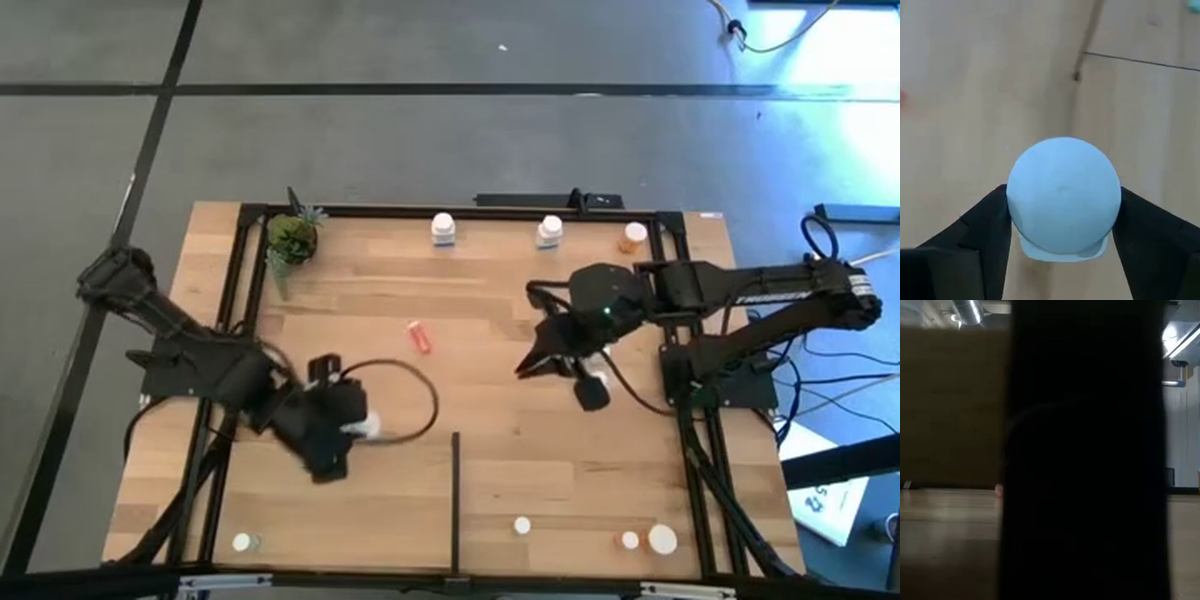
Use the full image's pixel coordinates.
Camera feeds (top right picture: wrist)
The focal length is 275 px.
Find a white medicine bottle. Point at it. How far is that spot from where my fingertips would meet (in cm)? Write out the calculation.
Where the fingertips would meet: pixel (1063, 203), depth ~ 11.0 cm
White medicine bottle: pixel (1063, 195), depth ~ 9.1 cm
Forward = object depth - fingertip depth = 9.1 - 11.0 = -1.9 cm
Right of the fingertips ~ -0.2 cm
Down from the fingertips ~ -0.6 cm
Total distance = sqrt(forward**2 + right**2 + down**2) = sqrt((-1.9)**2 + (-0.2)**2 + (-0.6)**2) = 2.0 cm
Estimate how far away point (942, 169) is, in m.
0.29
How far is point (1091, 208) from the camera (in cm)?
9.0
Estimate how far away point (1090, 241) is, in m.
0.09
